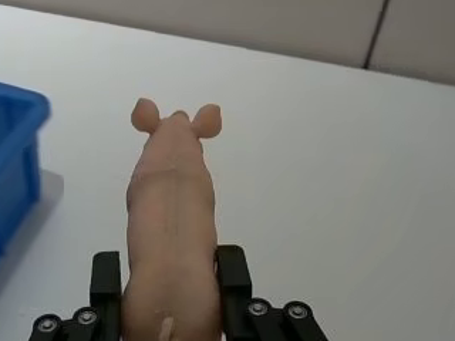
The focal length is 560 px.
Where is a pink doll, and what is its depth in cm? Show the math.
Pixel: (169, 202)
Endpoints: (127, 240), (217, 241)
Size in the image = sqrt((217 - 127)^2 + (241 - 240)^2) = 90 px
Physical size: about 2.7 cm
Depth = focal length * physical size / size in the image = 560 * 2.7 / 90 = 16.8 cm
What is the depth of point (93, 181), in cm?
38.7
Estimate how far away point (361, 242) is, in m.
0.355
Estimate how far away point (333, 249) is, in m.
0.350
